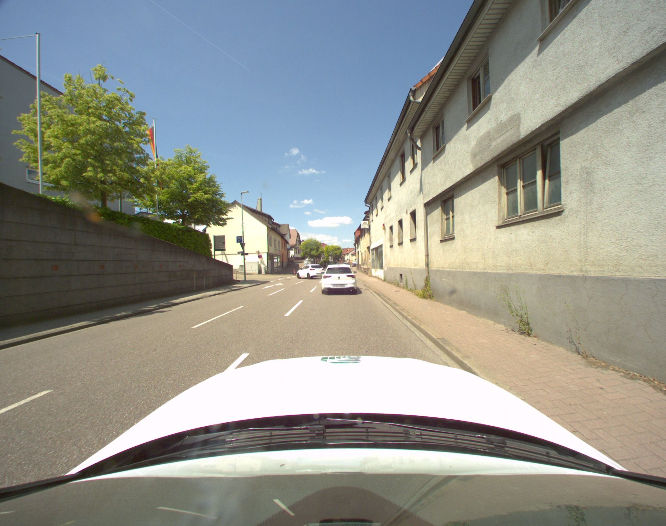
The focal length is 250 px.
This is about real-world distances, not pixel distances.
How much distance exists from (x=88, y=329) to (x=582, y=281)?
1034 cm

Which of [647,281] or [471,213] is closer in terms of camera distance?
[647,281]

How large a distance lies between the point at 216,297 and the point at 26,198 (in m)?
7.08

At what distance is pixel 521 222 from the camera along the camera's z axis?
4392mm

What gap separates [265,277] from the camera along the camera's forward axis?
97.3 feet

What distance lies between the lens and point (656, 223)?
8.36 ft

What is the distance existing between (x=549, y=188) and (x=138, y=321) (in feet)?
33.4

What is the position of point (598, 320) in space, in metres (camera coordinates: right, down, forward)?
(3.26, 0.73, 3.11)

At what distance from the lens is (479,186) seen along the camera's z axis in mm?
5679

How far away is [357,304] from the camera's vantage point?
8979 mm

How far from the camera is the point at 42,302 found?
7480mm

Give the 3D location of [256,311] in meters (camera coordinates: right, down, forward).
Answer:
(-2.60, 1.57, 7.98)

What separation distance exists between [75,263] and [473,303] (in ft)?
40.8

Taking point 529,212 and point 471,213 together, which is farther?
point 471,213

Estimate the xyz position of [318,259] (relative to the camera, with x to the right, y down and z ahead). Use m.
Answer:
(-5.33, -0.53, 69.64)

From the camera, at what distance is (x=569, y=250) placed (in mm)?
3503

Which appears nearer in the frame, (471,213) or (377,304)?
(471,213)

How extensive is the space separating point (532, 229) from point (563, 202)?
25.6 inches

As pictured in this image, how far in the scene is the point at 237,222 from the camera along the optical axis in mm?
36467

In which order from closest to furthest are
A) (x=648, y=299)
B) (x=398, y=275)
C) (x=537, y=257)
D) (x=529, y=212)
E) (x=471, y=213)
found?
(x=648, y=299) → (x=537, y=257) → (x=529, y=212) → (x=471, y=213) → (x=398, y=275)

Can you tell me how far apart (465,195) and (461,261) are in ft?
5.40

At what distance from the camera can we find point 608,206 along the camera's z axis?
3.00m

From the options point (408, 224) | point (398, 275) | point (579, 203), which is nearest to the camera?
point (579, 203)
